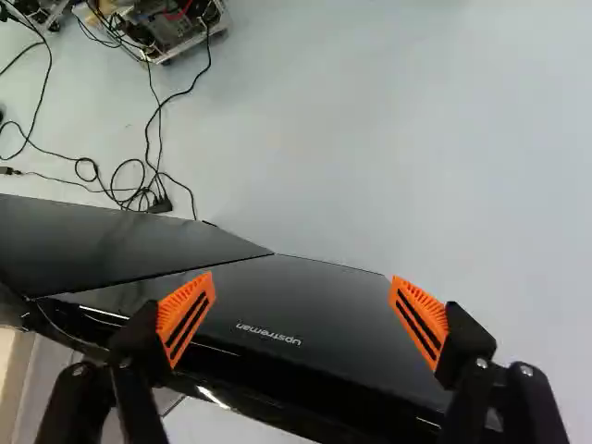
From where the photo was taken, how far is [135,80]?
120.5cm

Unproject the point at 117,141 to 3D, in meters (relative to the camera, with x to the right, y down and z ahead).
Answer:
(-1.055, -0.506, 1.216)

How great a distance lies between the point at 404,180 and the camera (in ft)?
2.97

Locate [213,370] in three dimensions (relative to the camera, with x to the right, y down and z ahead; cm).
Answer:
(-7.9, 11.9, 18.8)

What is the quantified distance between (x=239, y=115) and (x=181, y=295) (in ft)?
3.71

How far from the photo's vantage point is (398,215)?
2.974ft

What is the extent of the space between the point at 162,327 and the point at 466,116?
1.15 m

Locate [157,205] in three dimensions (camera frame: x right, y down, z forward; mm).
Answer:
(-749, -134, 1116)

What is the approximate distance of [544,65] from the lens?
809 millimetres

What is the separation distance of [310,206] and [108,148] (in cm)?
122.1

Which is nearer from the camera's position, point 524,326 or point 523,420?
point 523,420

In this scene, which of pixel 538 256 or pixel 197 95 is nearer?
pixel 538 256

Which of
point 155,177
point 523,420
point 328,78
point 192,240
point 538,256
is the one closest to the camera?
point 523,420

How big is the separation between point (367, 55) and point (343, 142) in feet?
1.28

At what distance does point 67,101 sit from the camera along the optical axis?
4.309 feet

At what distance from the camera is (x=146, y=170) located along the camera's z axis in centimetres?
116.9

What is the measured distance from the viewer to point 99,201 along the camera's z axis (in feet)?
4.06

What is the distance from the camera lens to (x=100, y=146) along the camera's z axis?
124.2 cm

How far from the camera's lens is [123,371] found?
3.82 inches

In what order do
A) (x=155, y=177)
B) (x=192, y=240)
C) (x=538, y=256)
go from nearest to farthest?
(x=192, y=240), (x=538, y=256), (x=155, y=177)

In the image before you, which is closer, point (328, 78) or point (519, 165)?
point (519, 165)

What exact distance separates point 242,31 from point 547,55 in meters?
1.32

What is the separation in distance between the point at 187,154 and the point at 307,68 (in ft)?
2.34
